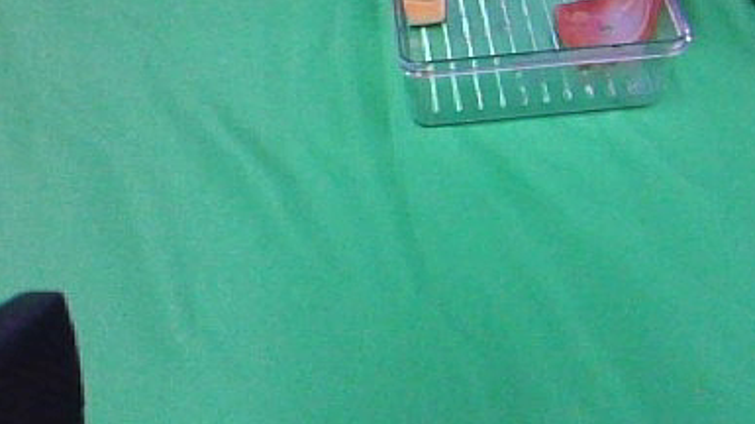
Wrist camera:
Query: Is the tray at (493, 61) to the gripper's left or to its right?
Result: right
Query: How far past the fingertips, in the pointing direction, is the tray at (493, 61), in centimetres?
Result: 31.1 centimetres
